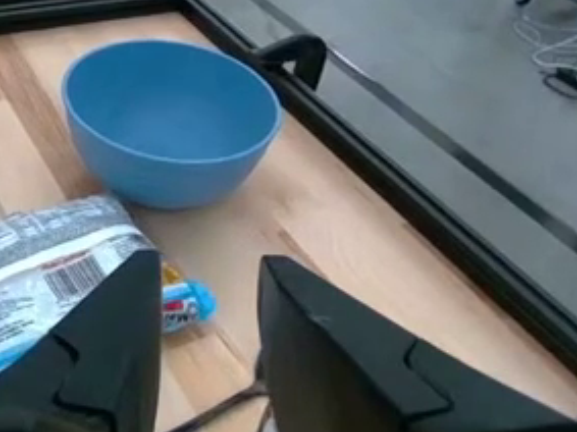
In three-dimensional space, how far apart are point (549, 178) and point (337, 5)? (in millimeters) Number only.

1241

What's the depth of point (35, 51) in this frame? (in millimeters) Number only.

574

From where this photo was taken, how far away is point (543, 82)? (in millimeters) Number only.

2924

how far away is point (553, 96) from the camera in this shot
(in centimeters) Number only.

284.9

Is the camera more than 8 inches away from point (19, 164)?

Yes

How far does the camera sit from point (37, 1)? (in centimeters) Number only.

64.0

